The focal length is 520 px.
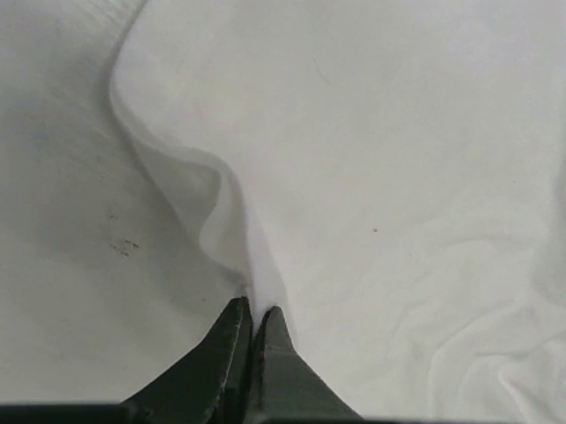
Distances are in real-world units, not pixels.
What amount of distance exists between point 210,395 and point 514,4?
193 millimetres

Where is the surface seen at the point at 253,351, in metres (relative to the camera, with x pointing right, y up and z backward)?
(-0.006, -0.029, -0.106)

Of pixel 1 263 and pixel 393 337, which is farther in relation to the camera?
pixel 393 337

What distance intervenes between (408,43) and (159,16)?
89mm

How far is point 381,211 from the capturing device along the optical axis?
221 millimetres

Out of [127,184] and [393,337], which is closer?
[127,184]

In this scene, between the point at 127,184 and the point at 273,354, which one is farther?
the point at 127,184

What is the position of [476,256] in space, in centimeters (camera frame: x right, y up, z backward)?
(9.5, -2.2, -25.8)

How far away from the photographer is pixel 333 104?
191mm

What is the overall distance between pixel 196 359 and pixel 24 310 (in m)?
0.107

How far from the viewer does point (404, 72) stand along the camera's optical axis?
0.647ft

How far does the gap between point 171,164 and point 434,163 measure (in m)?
0.111

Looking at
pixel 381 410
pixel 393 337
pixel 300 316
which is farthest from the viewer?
pixel 381 410

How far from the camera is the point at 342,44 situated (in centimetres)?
18.3

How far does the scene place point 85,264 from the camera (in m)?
0.177

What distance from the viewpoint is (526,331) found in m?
0.304

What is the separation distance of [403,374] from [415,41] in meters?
0.170

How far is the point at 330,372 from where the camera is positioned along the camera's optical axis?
25.0 cm

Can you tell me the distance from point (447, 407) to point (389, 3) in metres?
0.233

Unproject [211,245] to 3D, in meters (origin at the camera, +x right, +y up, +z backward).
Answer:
(-0.027, -0.013, -0.193)

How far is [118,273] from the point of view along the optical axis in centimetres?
18.4

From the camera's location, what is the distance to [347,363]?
253 mm

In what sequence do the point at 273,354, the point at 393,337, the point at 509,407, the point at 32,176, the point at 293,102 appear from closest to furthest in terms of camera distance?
the point at 273,354, the point at 32,176, the point at 293,102, the point at 393,337, the point at 509,407
